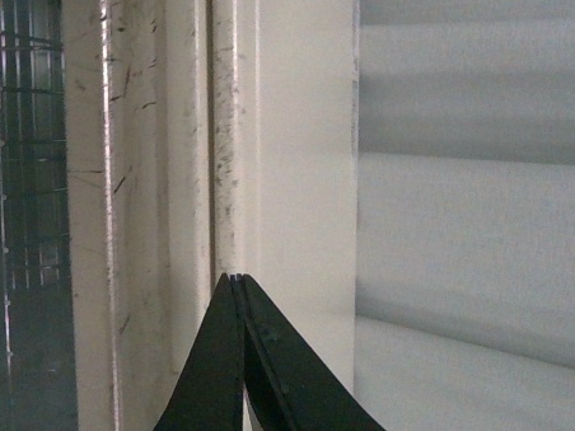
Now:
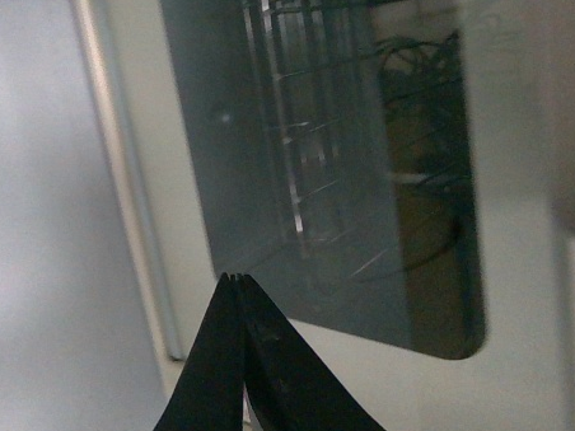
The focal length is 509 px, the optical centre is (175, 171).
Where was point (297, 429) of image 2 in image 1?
on the gripper
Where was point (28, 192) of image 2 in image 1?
out of view
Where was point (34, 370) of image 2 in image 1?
out of view
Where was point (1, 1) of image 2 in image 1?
out of view
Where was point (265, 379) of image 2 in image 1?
on the gripper
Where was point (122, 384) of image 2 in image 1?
out of view
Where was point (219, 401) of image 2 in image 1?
on the gripper
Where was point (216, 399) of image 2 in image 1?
on the gripper
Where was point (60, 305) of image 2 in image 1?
out of view
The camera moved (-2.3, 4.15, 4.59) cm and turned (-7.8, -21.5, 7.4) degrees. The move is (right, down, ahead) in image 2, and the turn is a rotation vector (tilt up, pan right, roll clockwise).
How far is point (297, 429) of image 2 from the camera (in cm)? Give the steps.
In image 1: it moves with the camera, so can't triangulate
Estimated depth ≈ 6.3 cm
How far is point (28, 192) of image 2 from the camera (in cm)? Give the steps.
In image 1: out of view, so can't triangulate
Estimated depth ≈ 21.3 cm
